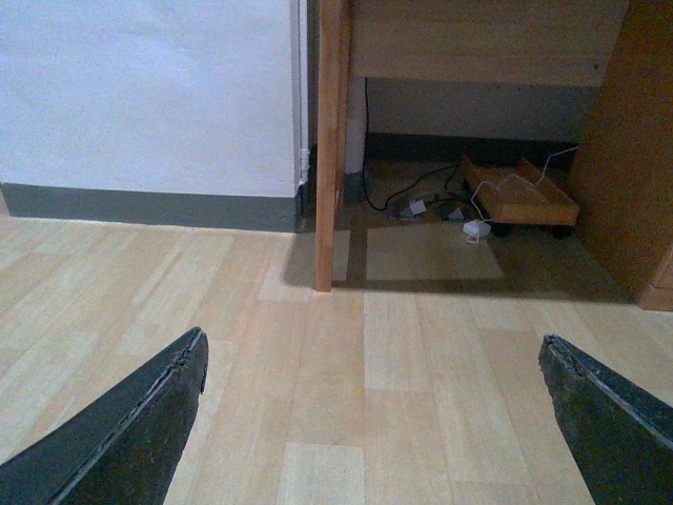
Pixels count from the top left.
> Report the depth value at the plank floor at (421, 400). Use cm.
72.0cm.
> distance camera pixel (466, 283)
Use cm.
103.1cm.
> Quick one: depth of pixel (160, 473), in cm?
7.9cm.
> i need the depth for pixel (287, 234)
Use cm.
120.9cm.
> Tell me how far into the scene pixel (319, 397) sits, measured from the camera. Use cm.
72.3cm.
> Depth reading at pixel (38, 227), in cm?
121.0cm.
